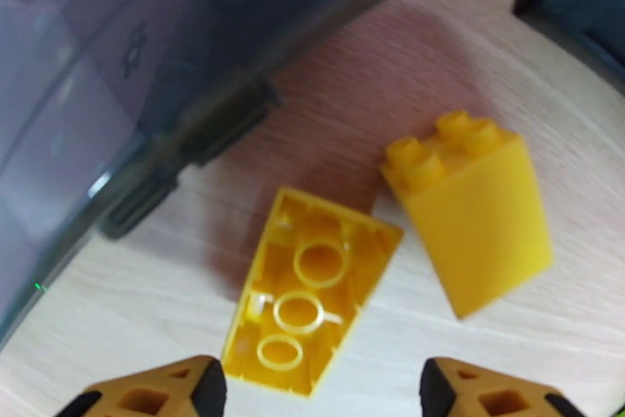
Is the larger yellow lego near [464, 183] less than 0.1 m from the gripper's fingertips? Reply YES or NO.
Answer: YES
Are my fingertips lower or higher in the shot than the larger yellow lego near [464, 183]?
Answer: lower
